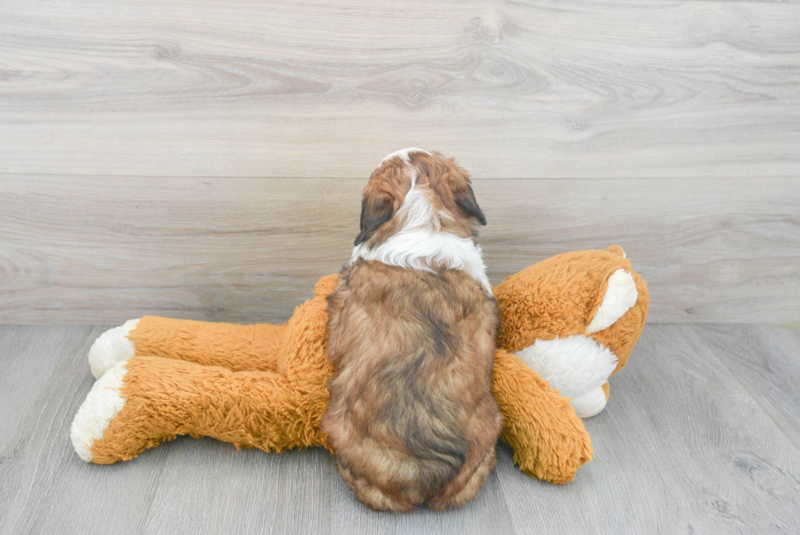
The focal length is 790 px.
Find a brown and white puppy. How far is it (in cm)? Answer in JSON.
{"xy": [415, 342], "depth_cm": 67.0}
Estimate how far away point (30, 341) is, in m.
0.903
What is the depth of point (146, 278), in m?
0.913
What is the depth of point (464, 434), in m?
0.661
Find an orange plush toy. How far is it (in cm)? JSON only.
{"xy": [295, 369], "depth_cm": 73.3}
